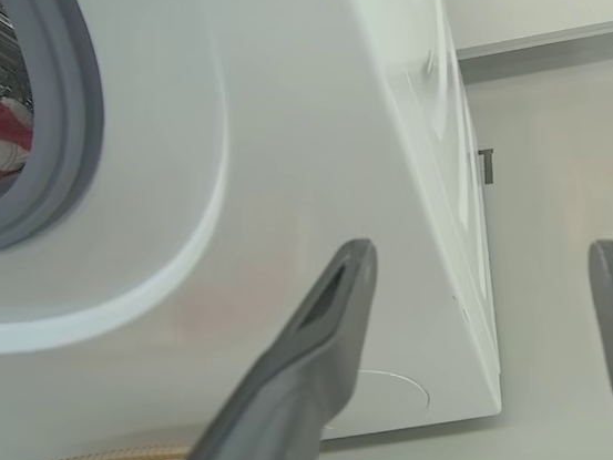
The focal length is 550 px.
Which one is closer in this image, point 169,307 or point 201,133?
point 201,133

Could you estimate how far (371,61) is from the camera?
267 mm

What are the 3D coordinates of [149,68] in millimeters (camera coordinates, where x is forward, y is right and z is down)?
(311, -77, -83)

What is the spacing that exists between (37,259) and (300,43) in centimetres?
25.9

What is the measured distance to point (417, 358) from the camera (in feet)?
1.379

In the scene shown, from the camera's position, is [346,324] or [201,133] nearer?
[346,324]

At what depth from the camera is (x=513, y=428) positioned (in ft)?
1.579

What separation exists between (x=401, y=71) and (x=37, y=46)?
0.598ft

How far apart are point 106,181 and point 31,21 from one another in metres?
0.099

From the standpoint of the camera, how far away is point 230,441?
0.241ft

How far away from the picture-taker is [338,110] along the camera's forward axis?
0.935 feet

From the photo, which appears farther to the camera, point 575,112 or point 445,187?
point 575,112

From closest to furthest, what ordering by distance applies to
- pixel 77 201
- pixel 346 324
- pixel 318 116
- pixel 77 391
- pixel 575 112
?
1. pixel 346 324
2. pixel 318 116
3. pixel 77 201
4. pixel 77 391
5. pixel 575 112

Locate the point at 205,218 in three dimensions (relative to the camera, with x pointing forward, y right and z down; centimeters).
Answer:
(35.8, -5.8, -0.7)

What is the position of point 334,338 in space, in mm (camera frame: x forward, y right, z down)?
(88, 4, 17)

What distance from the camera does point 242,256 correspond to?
1.200 feet

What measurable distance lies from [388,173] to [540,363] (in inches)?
13.16

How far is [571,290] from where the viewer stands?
567 millimetres

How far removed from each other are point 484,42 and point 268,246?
712 millimetres

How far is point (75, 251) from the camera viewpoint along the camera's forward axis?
0.413 metres

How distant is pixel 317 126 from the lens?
293 millimetres

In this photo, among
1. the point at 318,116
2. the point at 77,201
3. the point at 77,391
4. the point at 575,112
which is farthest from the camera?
the point at 575,112

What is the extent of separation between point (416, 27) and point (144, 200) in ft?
0.744
